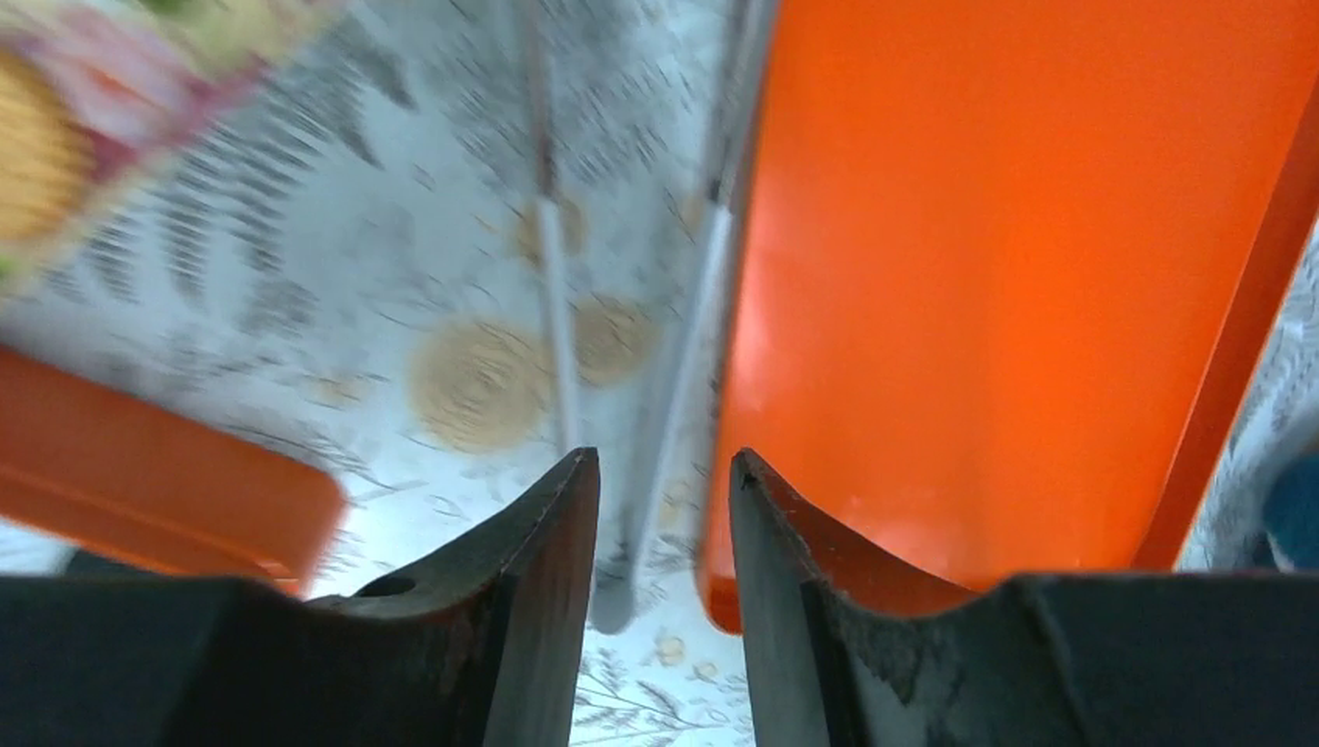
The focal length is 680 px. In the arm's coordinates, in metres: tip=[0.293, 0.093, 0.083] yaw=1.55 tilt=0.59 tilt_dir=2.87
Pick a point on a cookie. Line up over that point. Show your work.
Cookie: at (42, 143)
Going straight down, the gripper lands at: (625, 366)
Error right in the picture ≈ -0.143 m
Error up in the picture ≈ 0.069 m
Picture right, in the arm's axes = (cos(yaw), sin(yaw)) = (cos(1.55), sin(1.55)) = (0.021, 1.000)
Picture up, in the arm's axes = (-sin(yaw), cos(yaw)) = (-1.000, 0.021)
Move = error right × picture right + error up × picture up = -0.143 × (0.021, 1.000) + 0.069 × (-1.000, 0.021) = (-0.072, -0.142) m
New position = tip + move = (0.293, 0.093) + (-0.072, -0.142) = (0.221, -0.049) m
Length of the move = √((-0.072)² + (-0.142)²) = 0.159 m
Lined up already (within 0.02 m)? 0.159 ≥ 0.02, so no
